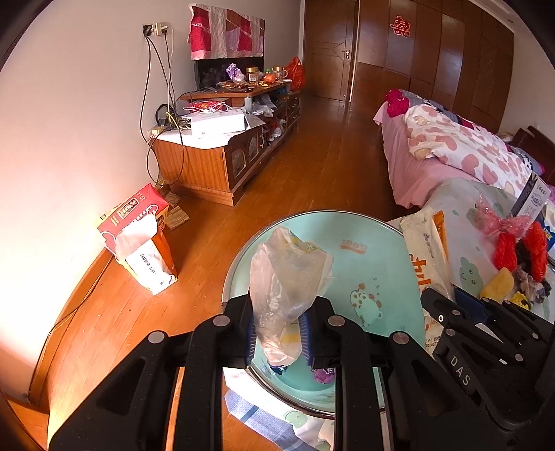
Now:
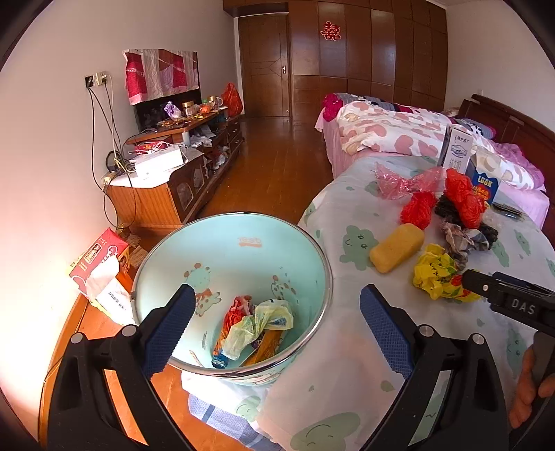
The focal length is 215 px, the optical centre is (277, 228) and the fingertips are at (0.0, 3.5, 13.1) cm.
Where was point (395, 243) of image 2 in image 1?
[499, 287]
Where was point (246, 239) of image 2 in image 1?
[351, 243]
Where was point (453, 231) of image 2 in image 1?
[528, 282]
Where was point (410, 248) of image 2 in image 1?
[507, 294]
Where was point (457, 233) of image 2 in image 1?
[530, 284]
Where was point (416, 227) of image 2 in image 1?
[509, 272]
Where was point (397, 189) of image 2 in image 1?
[493, 226]
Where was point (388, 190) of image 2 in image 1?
[487, 226]
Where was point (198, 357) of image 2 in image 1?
[264, 363]
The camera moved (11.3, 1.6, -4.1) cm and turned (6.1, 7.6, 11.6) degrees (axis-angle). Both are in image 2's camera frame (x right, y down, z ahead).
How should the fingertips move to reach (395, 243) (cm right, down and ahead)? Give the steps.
In image 1: (499, 287)
Lens distortion: too large to triangulate
Depth by eye ≈ 19.6 cm
Right of the camera ≈ 12.1 cm
Down from the camera ≈ 1.6 cm
From the fingertips = (right, down, depth) − fingertips = (12.1, 1.6, 19.6) − (0.0, 3.5, 13.1) = (12.1, -1.9, 6.5) cm
If I closed now, would that point be between the fingertips? no
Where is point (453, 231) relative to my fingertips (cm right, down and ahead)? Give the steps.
In image 1: (528, 282)
Lens distortion: too large to triangulate
Depth by eye ≈ 20.2 cm
Right of the camera ≈ 22.0 cm
Down from the camera ≈ 0.4 cm
From the fingertips = (right, down, depth) − fingertips = (22.0, 0.4, 20.2) − (0.0, 3.5, 13.1) = (22.0, -3.1, 7.1) cm
If I closed now, would that point be between the fingertips? no
